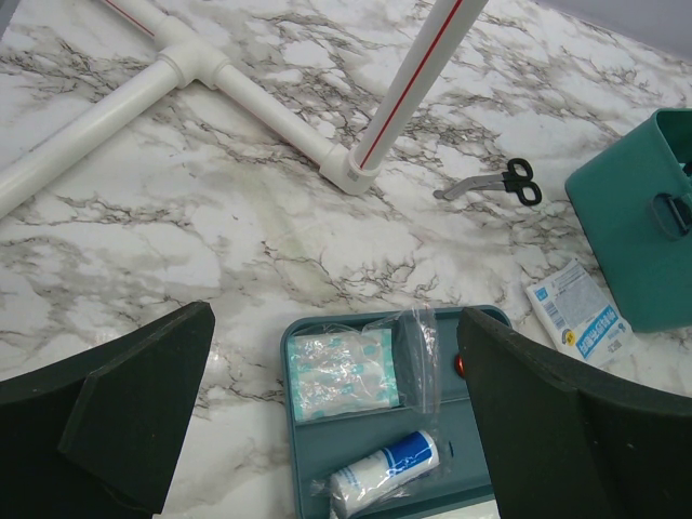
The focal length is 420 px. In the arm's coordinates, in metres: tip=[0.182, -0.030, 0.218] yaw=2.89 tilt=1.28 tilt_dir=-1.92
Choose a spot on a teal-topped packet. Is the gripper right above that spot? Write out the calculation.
Teal-topped packet: at (342, 370)
Spot straight below the gripper: (258, 384)
Gap right in the picture ≈ 0.066 m
Gap up in the picture ≈ 0.013 m
Picture right, in the arm's axes = (cos(yaw), sin(yaw)) = (cos(2.89), sin(2.89)) = (-0.969, 0.249)
Picture up, in the arm's axes = (-sin(yaw), cos(yaw)) = (-0.249, -0.969)
Move = gap right × picture right + gap up × picture up = 0.066 × (-0.969, 0.249) + 0.013 × (-0.249, -0.969) = (-0.067, 0.004) m
Target = tip + move = (0.182, -0.030) + (-0.067, 0.004) = (0.115, -0.026) m
Distance to move = √((-0.067)² + 0.004²) = 0.067 m
Lined up (within 0.02 m)? 0.067 ≥ 0.02, so no
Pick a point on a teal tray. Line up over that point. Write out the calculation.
Teal tray: at (325, 443)
Spot straight below the gripper: (258, 384)
Gap right in the picture ≈ 0.054 m
Gap up in the picture ≈ -0.043 m
Picture right, in the arm's axes = (cos(yaw), sin(yaw)) = (cos(2.89), sin(2.89)) = (-0.969, 0.249)
Picture up, in the arm's axes = (-sin(yaw), cos(yaw)) = (-0.249, -0.969)
Move = gap right × picture right + gap up × picture up = 0.054 × (-0.969, 0.249) + (-0.043) × (-0.249, -0.969) = (-0.042, 0.055) m
Target = tip + move = (0.182, -0.030) + (-0.042, 0.055) = (0.140, 0.025) m
Distance to move = √((-0.042)² + 0.055²) = 0.069 m
Lined up before moving (within 0.02 m)? 0.069 ≥ 0.02, so no
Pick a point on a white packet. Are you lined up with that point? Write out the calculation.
White packet: at (587, 329)
Spot straight below the gripper: (258, 384)
Gap right in the picture ≈ 0.330 m
Gap up in the picture ≈ 0.065 m
Picture right, in the arm's axes = (cos(yaw), sin(yaw)) = (cos(2.89), sin(2.89)) = (-0.969, 0.249)
Picture up, in the arm's axes = (-sin(yaw), cos(yaw)) = (-0.249, -0.969)
Move = gap right × picture right + gap up × picture up = 0.330 × (-0.969, 0.249) + 0.065 × (-0.249, -0.969) = (-0.336, 0.019) m
Target = tip + move = (0.182, -0.030) + (-0.336, 0.019) = (-0.154, -0.011) m
Distance to move = √((-0.336)² + 0.019²) = 0.337 m
Lined up (within 0.02 m)? 0.337 ≥ 0.02, so no
